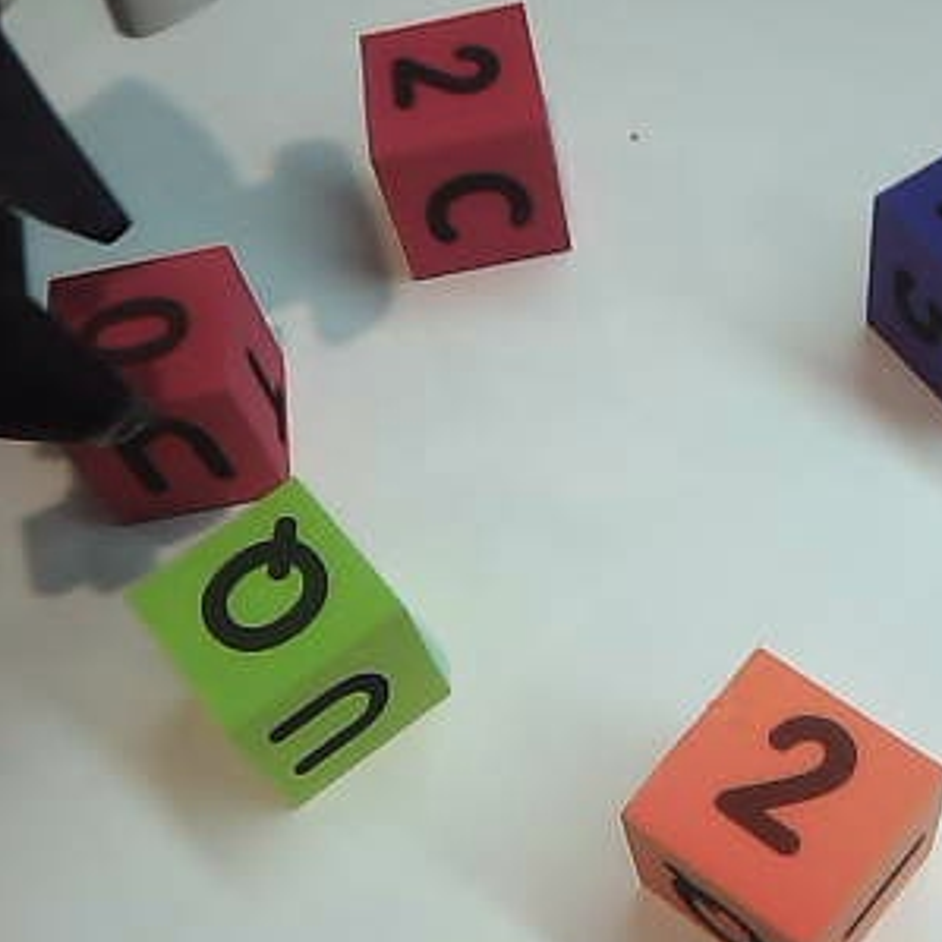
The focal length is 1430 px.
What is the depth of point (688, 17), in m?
0.484
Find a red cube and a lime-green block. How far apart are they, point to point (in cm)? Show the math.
Red cube: pixel (461, 146), depth ≈ 40.4 cm
Lime-green block: pixel (272, 612), depth ≈ 34.2 cm
Gap across the image ≈ 13.9 cm
Depth gap = 40.4 − 34.2 = 6.2 cm
Total distance = √(gap across the image² + depth gap²) = √(13.9² + 6.2²) = 15.2 cm
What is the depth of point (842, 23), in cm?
47.4
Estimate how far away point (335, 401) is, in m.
0.432
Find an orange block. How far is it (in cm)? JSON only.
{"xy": [782, 823], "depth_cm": 30.2}
